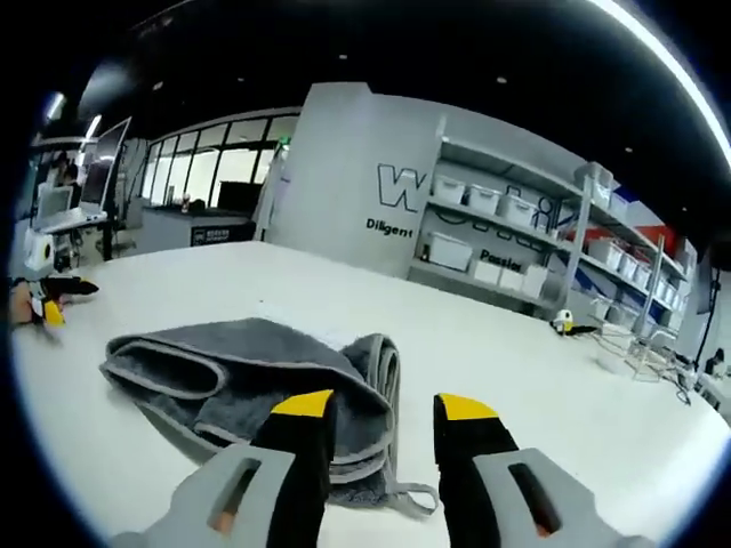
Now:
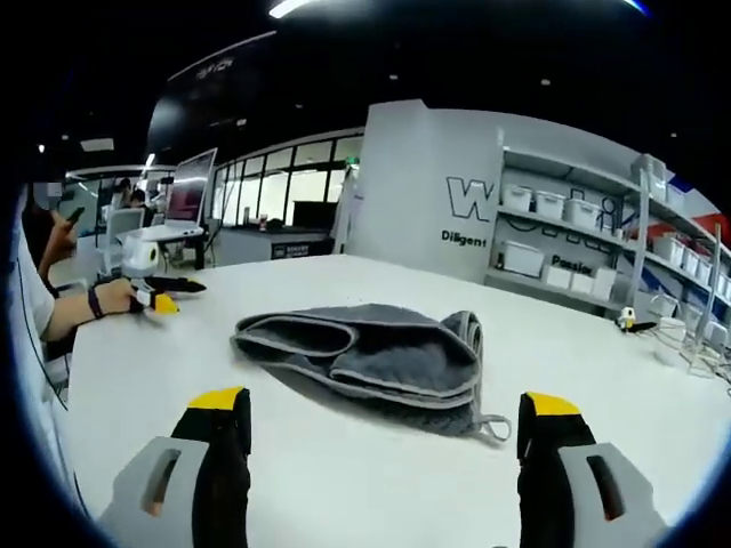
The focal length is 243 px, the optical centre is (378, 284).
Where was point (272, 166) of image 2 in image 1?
[205, 142]
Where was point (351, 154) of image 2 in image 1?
[284, 134]
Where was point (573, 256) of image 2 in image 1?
[503, 252]
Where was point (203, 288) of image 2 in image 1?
[96, 289]
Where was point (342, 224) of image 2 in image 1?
[264, 208]
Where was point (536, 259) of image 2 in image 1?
[463, 253]
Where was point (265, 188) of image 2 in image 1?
[194, 167]
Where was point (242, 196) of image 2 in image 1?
[172, 174]
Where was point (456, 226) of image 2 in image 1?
[382, 215]
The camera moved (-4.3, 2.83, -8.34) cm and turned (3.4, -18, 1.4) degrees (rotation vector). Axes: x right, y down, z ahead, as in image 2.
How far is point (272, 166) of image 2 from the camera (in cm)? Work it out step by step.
Same point in image 1: (205, 142)
Lens distortion: too large to triangulate
Depth by eye ≈ 438.9 cm
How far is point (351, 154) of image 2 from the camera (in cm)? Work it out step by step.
Same point in image 1: (284, 134)
Lens distortion: too large to triangulate
Depth by eye ≈ 347.5 cm
